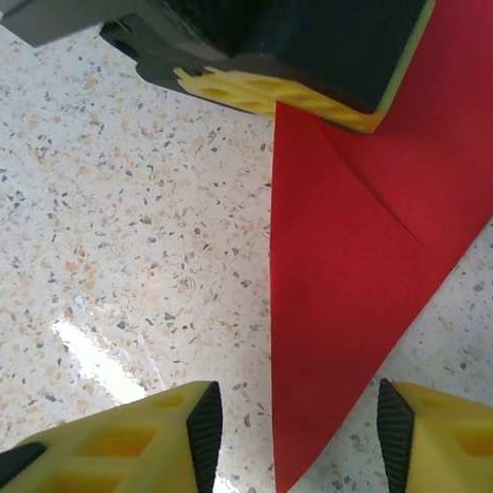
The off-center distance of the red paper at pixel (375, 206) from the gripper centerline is 0.03 meters right.
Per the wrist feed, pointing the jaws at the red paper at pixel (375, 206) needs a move up.
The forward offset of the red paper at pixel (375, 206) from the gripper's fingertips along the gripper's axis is 0.07 meters.
